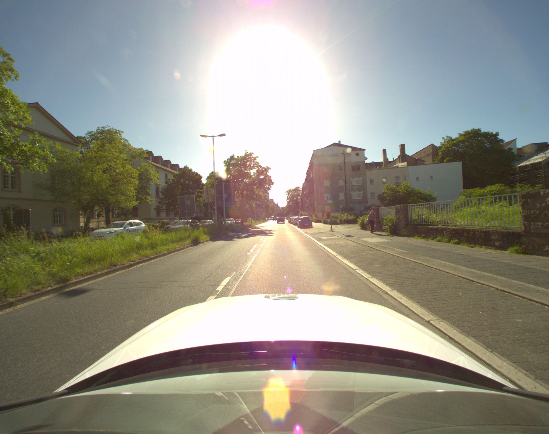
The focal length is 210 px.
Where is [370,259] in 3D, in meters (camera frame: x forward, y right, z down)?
(6.94, 3.10, 1.45)

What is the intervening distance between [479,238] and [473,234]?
0.28 metres

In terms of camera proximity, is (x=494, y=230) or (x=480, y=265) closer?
(x=480, y=265)

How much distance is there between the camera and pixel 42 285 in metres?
4.39

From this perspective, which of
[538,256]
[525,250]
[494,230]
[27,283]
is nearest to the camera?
[27,283]

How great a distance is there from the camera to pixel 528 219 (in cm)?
606

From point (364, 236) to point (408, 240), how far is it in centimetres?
279

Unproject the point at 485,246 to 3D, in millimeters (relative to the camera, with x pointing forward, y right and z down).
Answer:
(7322, 7383, 1076)

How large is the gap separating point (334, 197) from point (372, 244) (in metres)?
46.6

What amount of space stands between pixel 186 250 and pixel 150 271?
4.16 m

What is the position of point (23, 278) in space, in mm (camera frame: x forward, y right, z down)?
(4255, -5287, 1273)

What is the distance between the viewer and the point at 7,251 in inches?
197

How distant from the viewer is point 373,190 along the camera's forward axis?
176 feet

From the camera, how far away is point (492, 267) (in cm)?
502

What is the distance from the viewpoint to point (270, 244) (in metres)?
11.4

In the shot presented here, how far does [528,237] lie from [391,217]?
6.96 meters

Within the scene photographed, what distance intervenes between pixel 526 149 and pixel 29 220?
114 metres

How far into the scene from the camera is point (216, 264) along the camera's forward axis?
666 centimetres

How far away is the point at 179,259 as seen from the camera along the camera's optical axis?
25.6 feet

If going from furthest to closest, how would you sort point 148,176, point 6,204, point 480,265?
point 148,176
point 6,204
point 480,265

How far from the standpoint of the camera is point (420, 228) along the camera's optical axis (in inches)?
423

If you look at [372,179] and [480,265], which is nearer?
[480,265]

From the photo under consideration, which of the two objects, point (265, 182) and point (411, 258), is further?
point (265, 182)
